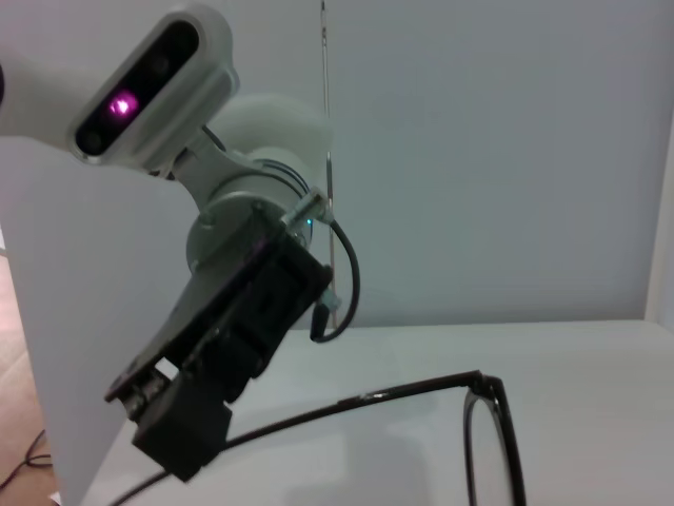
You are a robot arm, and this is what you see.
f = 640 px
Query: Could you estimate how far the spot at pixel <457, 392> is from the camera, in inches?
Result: About 25.6 in from the camera.
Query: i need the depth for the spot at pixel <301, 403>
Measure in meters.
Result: Close to 0.633 m.
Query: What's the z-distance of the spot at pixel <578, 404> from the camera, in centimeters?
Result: I'd estimate 63.2 cm.
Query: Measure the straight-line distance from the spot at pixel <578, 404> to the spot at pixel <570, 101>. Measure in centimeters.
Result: Approximately 33.5 cm.
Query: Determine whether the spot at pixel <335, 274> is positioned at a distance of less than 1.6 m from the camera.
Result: Yes.
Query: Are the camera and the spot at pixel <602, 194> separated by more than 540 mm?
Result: Yes.
